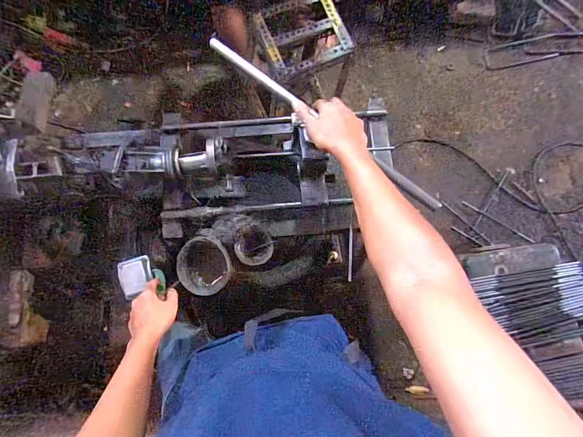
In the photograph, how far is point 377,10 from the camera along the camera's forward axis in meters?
1.490

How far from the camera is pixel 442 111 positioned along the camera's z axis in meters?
1.557

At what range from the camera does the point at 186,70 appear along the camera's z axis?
1.527 meters

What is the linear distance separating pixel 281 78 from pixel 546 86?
57.16 inches

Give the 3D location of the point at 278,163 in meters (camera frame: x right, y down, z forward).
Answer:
(-0.028, -0.118, 0.706)

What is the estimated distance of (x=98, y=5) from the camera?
4.916 ft

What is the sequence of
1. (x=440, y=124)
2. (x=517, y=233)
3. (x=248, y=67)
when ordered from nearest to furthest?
(x=248, y=67), (x=517, y=233), (x=440, y=124)

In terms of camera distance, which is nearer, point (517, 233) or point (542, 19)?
point (517, 233)

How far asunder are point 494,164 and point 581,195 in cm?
41.9

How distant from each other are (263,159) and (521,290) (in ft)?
3.145

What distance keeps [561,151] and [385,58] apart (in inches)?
34.85

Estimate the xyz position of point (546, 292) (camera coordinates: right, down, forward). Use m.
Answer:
(0.783, 0.228, 1.016)

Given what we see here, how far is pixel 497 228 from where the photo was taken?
4.705 ft

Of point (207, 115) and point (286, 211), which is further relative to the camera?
point (207, 115)

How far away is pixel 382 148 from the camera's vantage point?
0.760 metres

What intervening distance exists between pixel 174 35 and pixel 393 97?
1.051 m

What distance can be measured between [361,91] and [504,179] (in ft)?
2.437

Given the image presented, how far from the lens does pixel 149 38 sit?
59.17 inches

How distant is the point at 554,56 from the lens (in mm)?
1645

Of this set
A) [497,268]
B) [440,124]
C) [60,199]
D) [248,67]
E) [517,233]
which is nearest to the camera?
[248,67]

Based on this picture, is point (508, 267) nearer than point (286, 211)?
No

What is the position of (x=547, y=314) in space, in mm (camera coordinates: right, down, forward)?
(796, 297, 1028)

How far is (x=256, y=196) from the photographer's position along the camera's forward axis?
2.368 feet
